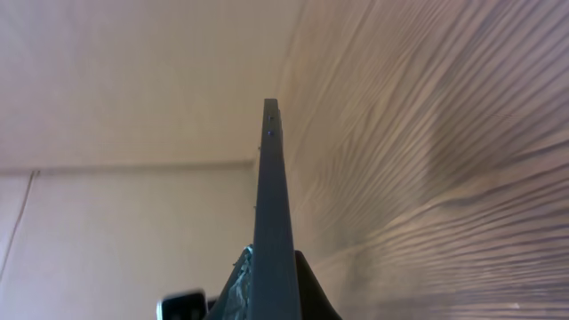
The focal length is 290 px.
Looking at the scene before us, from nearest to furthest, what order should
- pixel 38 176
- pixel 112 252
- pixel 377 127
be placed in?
pixel 377 127 < pixel 112 252 < pixel 38 176

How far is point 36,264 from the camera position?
2.492 ft

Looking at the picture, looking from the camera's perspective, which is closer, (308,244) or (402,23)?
(402,23)

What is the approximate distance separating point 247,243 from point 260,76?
1.727 ft

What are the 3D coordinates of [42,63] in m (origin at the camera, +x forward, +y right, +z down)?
(0.491, -0.412, -0.163)

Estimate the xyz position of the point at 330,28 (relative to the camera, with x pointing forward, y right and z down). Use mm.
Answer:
(391, 66, -176)

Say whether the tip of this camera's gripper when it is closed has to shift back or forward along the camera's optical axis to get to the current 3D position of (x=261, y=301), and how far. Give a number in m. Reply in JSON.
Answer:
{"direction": "back", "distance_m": 0.034}

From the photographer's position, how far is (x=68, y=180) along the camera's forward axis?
881 mm

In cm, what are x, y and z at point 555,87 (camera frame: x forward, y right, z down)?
(15.9, 15.1, -3.9)

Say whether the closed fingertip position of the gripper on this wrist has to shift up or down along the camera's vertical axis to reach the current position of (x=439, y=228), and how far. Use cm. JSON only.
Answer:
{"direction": "down", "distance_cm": 2.4}

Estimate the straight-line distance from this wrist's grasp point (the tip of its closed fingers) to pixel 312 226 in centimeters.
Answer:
42.6

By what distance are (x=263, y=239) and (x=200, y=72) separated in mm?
537

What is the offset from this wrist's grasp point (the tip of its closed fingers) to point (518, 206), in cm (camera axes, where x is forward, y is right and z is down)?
(8.6, 15.0, -0.4)

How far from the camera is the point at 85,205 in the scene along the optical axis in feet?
2.806

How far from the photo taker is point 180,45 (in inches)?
19.53

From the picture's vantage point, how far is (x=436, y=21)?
0.229 m

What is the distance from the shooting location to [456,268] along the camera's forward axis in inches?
9.02

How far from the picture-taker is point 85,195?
0.871 meters

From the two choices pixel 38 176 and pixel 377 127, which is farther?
pixel 38 176

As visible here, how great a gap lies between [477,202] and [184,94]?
0.552m

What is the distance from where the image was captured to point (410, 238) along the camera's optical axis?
27.7 cm

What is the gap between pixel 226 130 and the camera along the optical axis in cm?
74.4

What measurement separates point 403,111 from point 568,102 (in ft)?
0.414

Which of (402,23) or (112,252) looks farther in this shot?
(112,252)

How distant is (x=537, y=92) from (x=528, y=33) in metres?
0.036

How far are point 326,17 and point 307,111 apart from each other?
0.149 metres

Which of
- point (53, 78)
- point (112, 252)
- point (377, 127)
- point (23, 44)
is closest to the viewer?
point (377, 127)
